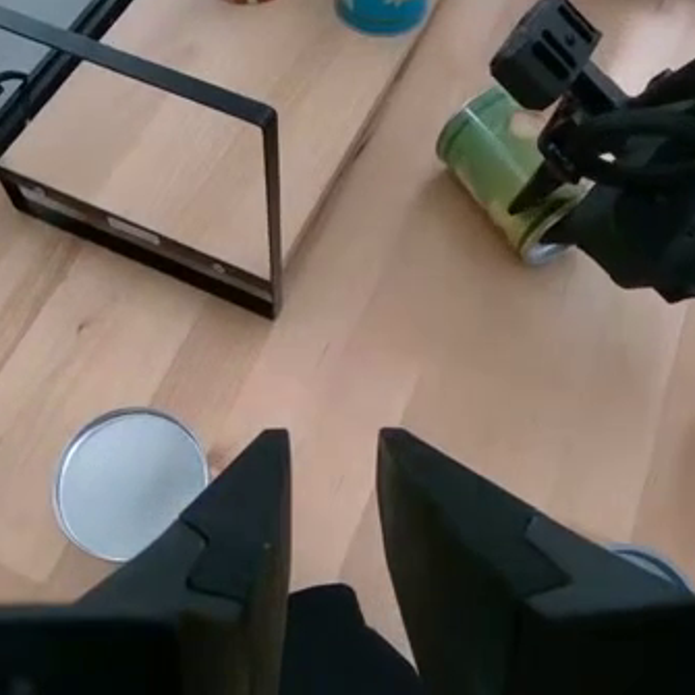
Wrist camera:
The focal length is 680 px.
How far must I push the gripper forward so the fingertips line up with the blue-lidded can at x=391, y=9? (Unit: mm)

406mm.

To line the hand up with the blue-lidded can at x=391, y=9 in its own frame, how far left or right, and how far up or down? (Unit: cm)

Right: 6.5cm; up: 11.1cm.

